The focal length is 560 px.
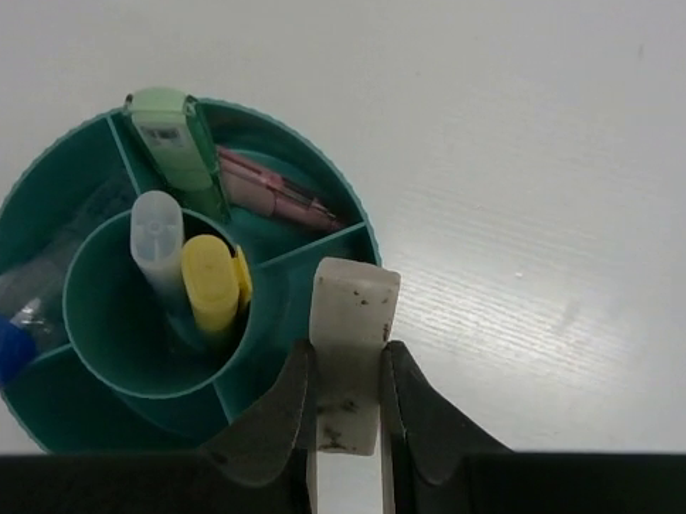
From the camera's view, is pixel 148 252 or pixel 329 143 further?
pixel 329 143

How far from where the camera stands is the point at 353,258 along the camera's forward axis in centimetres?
22.8

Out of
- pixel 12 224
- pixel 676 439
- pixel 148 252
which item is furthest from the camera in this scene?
pixel 676 439

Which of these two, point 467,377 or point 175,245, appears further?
point 467,377

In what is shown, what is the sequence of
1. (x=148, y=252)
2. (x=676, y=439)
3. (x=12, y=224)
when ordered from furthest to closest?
(x=676, y=439) → (x=12, y=224) → (x=148, y=252)

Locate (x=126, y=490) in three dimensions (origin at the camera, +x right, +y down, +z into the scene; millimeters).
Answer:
(-13, 14, 32)

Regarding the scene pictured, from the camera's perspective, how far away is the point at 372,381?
0.149 m

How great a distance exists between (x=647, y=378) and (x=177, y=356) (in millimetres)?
246

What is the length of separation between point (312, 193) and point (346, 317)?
0.403ft

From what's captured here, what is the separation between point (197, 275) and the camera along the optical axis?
0.531 ft

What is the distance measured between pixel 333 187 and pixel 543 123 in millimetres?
145

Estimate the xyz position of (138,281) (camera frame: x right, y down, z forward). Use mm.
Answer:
(-79, 9, 217)

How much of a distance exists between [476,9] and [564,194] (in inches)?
4.49

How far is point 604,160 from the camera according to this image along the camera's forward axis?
304mm

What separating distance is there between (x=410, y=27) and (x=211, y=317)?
0.708 feet

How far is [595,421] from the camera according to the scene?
29.7 centimetres

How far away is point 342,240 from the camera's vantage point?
0.691ft

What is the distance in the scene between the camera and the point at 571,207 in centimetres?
30.3

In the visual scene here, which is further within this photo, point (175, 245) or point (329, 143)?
point (329, 143)

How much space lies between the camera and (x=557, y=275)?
301 millimetres

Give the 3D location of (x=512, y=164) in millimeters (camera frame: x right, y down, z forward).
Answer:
(93, -51, 304)

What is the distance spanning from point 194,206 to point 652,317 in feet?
0.813

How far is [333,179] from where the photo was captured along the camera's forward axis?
8.61 inches
